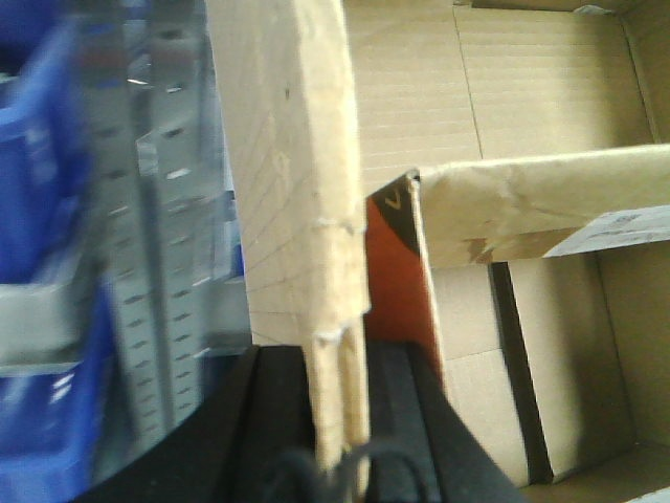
Operator: Tell me which of the cardboard box at (x=304, y=157) and the orange-red sheet at (x=389, y=283) sits nearer to the lens.
Robot: the cardboard box
Operator: Of point (x=132, y=128) and point (x=421, y=52), which has the smaller depth?
Robot: point (x=421, y=52)
Operator: farther from camera: point (x=391, y=46) than point (x=130, y=300)? Answer yes or no.
Robot: no
Operator: the camera and point (x=133, y=303) more than 30 centimeters apart? Answer yes or no.
Robot: yes
Operator: Would you say point (x=590, y=27) is behind point (x=518, y=462), depth-wise, from the camera's view? Answer yes or no.
Robot: yes
